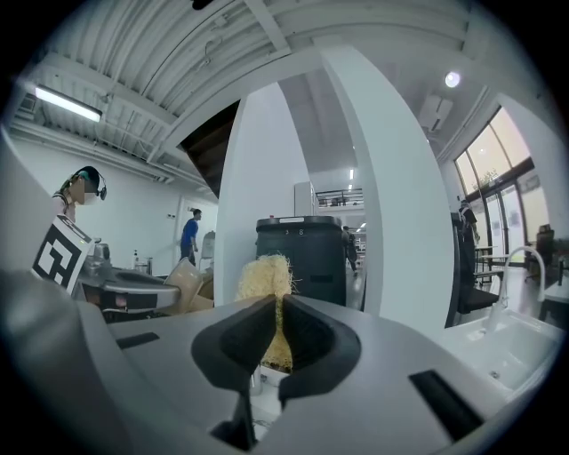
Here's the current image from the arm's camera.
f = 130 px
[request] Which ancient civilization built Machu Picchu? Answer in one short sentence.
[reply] The Inca built Machu Picchu.
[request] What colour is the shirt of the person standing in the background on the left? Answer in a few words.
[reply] Blue
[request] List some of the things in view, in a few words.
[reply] Sink, faucet, people, black bin, windows, ceiling light
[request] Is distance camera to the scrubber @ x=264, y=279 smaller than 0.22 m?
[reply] Yes.
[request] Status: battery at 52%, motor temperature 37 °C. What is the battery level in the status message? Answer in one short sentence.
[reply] The battery is at 52%.
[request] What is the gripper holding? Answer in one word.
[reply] Sponge
